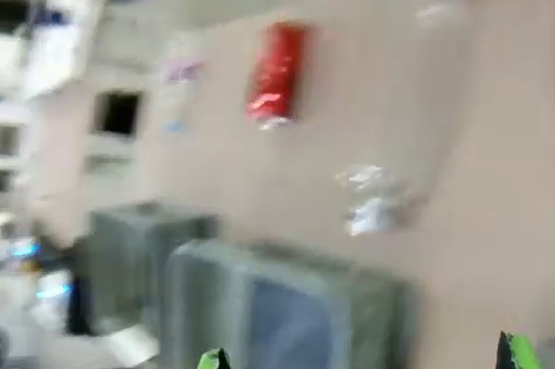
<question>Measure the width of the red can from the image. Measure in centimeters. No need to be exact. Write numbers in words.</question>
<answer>Six centimetres</answer>
